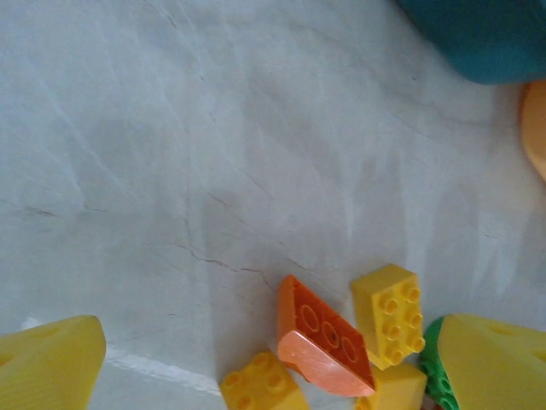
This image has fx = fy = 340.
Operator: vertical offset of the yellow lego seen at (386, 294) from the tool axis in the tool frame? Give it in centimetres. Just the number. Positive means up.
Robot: -4.6
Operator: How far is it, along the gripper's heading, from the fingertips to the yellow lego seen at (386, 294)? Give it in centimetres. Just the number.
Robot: 6.9
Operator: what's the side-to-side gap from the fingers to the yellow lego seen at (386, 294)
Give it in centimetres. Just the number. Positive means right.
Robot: 6.1
